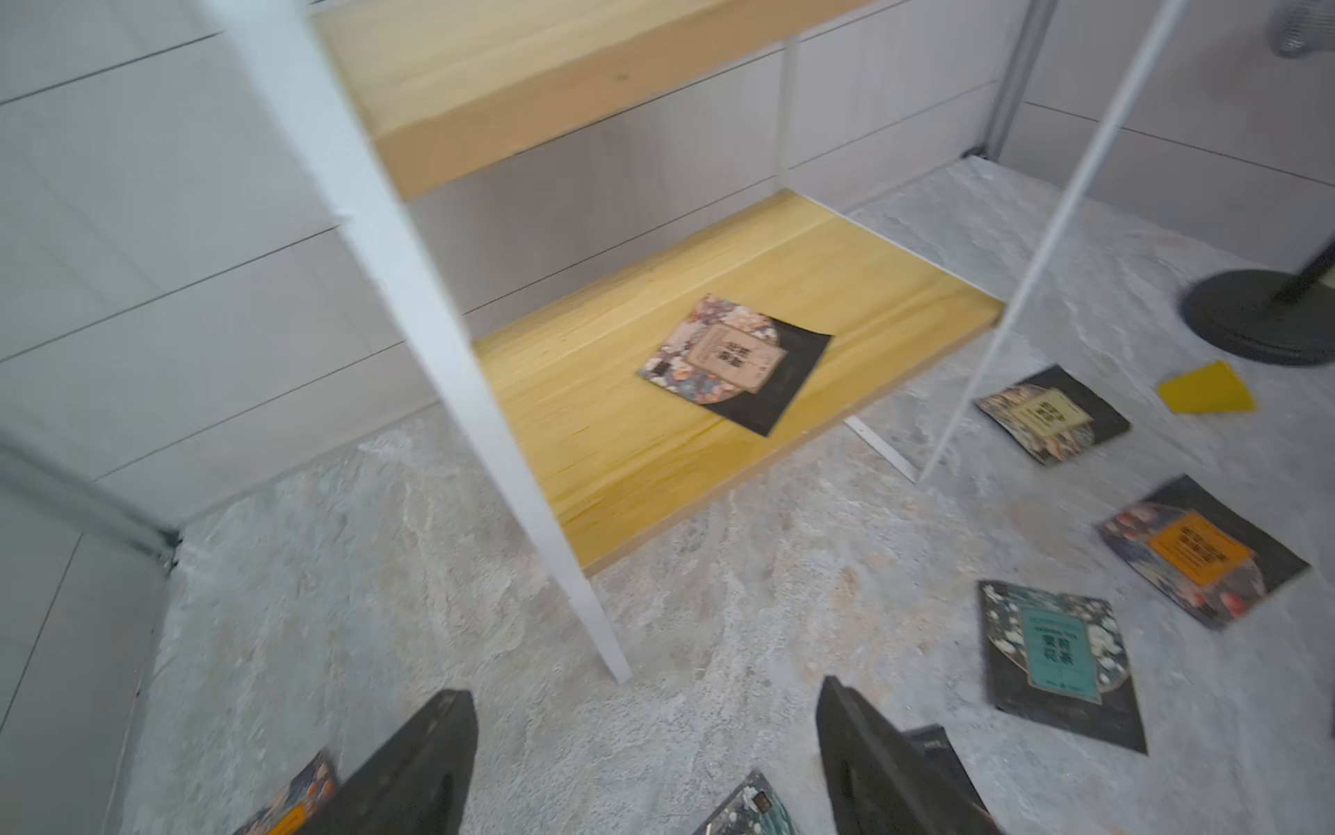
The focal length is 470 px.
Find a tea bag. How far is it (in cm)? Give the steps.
Pixel: (730, 359)
Edges: (676, 328), (799, 388)
Size in the image = sqrt((799 - 676)**2 + (388 - 328)**2) = 137 px
Real size ~ 8.3 cm
Distance from the camera = focal length * real size / size in the image = 470 * 8.3 / 137 = 28.5 cm
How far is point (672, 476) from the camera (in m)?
0.230
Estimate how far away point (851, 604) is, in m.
0.341
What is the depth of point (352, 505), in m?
0.479
